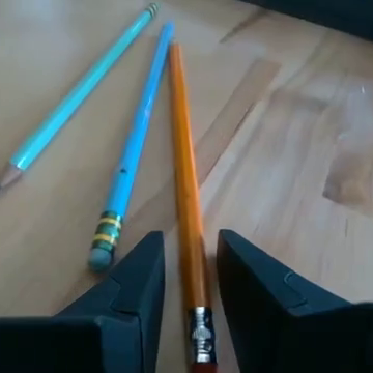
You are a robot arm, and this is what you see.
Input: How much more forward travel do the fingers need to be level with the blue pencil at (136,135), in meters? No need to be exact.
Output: 0.04 m more.
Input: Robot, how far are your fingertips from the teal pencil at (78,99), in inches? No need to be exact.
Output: About 3 in.
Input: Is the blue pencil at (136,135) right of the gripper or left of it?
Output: My answer: left.
